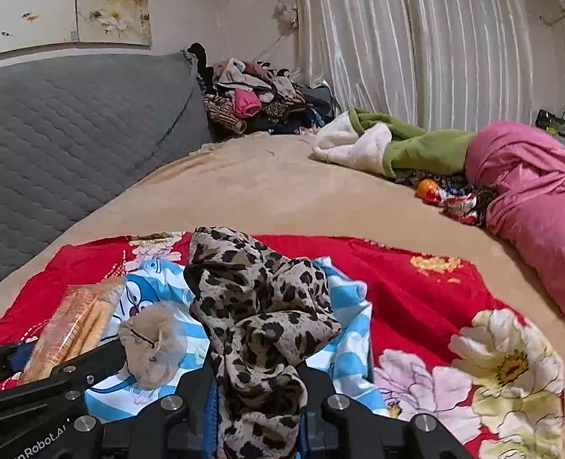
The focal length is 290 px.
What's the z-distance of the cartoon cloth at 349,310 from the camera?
0.268 m.

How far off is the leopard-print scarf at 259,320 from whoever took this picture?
0.090 m.

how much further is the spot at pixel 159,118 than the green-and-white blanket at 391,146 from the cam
0.351 m.

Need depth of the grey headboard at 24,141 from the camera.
0.535 m.

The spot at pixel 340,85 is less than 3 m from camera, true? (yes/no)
Yes.

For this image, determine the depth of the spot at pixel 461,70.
1.847 m.

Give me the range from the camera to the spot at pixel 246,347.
0.086 m.

